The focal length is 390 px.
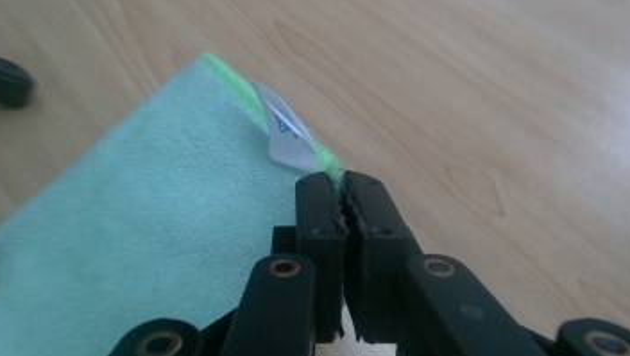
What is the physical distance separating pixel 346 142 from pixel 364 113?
19mm

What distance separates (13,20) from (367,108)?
20.9cm

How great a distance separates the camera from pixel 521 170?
0.599ft

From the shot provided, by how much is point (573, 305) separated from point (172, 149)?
0.18 metres

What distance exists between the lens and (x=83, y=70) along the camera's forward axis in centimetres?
20.2

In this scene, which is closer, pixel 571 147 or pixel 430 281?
pixel 430 281

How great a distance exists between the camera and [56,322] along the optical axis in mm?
145

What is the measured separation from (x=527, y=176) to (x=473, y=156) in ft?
0.08

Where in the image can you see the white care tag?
[285, 135]

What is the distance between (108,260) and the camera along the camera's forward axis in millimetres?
157

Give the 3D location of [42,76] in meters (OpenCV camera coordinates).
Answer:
(-0.144, -0.054, 0.200)

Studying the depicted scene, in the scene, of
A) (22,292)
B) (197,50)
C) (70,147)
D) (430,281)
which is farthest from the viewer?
(197,50)

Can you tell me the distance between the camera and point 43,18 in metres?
0.22

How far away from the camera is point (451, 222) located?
0.17 meters

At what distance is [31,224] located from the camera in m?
0.16

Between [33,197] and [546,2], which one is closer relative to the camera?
[33,197]

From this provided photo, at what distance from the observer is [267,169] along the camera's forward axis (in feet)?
0.57

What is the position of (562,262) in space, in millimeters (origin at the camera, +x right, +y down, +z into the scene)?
(102, 35, 163)
